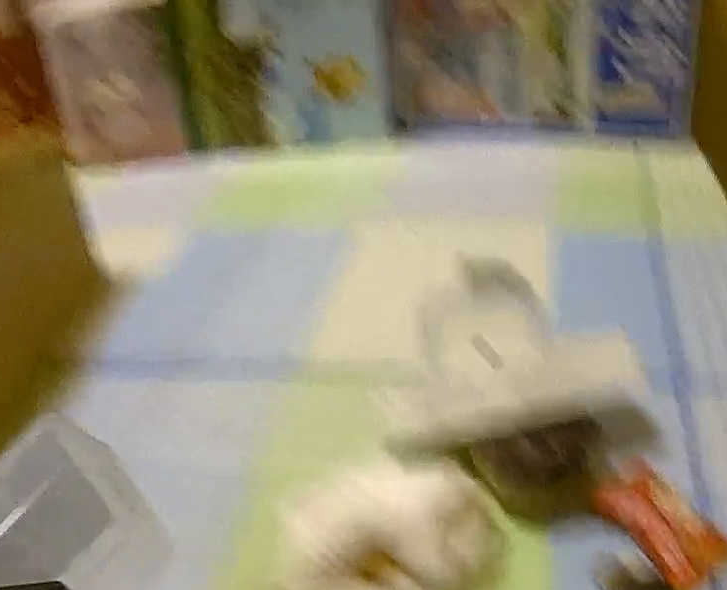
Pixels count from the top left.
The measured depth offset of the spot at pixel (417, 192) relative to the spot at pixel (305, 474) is 25 cm.
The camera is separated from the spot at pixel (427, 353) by 38 cm.
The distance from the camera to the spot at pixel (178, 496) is 36 cm.
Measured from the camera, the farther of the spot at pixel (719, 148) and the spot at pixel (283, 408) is the spot at pixel (719, 148).
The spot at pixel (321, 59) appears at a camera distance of 67 cm.
